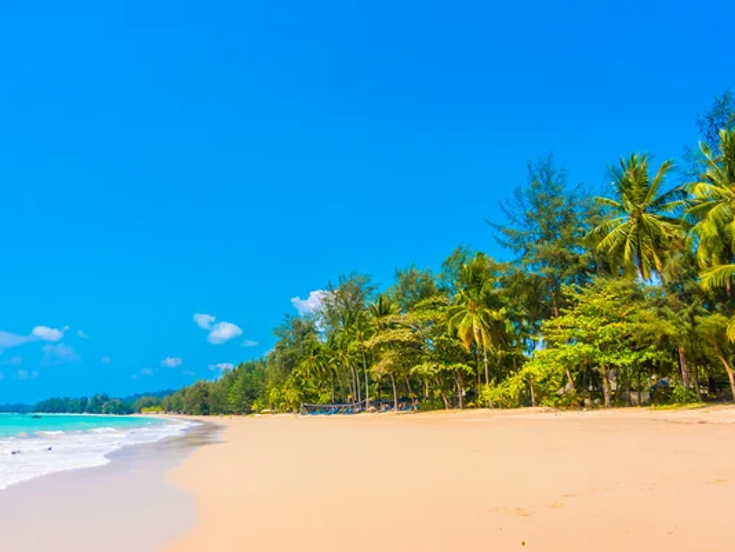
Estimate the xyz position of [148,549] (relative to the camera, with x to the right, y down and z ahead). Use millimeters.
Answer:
(-1759, 2197, 4241)

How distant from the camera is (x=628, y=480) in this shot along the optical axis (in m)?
5.75

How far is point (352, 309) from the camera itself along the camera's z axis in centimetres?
5189

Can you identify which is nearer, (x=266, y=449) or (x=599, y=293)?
(x=266, y=449)

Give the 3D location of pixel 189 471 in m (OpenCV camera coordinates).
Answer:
(-3.18, 3.49, 9.46)

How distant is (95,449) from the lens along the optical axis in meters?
16.4

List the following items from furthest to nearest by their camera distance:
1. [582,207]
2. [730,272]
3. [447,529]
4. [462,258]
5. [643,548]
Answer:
[462,258]
[582,207]
[730,272]
[447,529]
[643,548]

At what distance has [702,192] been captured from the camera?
822 inches

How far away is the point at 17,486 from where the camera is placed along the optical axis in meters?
8.09

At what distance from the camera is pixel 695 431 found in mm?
10985

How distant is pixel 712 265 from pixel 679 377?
7.03m

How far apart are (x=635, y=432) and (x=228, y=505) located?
9.22 meters

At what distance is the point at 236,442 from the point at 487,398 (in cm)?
1591

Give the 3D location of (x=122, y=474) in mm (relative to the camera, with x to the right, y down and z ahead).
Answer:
(-4342, 3503, 9347)

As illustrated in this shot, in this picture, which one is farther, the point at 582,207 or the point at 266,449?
the point at 582,207

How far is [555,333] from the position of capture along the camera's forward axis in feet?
77.3

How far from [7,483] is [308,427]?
18934 mm

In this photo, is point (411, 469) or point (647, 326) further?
point (647, 326)

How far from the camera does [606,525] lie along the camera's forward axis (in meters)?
4.06

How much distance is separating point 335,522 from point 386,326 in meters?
35.8

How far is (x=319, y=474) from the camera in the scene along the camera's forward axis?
26.1 ft

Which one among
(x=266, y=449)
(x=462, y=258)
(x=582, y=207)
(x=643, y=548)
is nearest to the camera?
(x=643, y=548)

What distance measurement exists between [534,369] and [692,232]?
27.5ft
